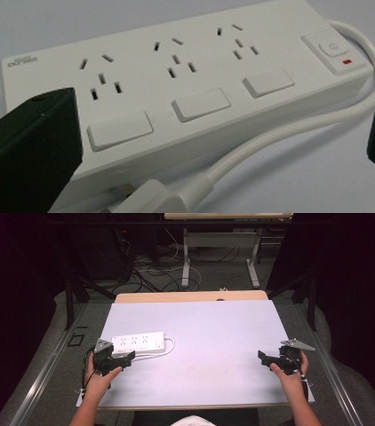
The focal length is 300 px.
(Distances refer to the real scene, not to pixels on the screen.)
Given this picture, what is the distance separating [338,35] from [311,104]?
6.0 centimetres

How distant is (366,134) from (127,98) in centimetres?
15.1

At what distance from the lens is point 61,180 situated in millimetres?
83

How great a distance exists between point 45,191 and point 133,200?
2.07 inches

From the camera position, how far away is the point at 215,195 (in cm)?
16.1

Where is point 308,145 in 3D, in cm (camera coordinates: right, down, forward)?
(7.4, 2.4, 18.1)

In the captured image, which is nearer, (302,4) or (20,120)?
(20,120)

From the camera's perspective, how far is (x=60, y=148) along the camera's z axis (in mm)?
83

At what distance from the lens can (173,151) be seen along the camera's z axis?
0.154 meters

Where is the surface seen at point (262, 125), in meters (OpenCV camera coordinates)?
(0.044, 0.011, 0.174)

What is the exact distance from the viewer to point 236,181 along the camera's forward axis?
0.165 metres

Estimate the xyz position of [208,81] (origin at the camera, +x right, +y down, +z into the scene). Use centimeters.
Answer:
(1.2, -1.5, 17.3)

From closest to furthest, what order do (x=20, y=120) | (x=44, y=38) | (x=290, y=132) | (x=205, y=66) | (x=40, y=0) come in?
(x=20, y=120), (x=290, y=132), (x=205, y=66), (x=44, y=38), (x=40, y=0)

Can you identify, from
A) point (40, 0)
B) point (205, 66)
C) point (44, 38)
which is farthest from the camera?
point (40, 0)

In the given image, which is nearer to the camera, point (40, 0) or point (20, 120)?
point (20, 120)

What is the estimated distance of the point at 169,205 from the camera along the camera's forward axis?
0.121m

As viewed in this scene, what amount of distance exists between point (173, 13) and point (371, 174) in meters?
0.183

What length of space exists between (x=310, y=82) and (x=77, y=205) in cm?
14.5

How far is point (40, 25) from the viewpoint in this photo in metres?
0.227

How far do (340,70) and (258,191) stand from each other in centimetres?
9.1

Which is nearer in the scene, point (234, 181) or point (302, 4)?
point (234, 181)

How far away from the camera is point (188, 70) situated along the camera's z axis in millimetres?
177

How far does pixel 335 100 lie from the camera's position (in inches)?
7.65
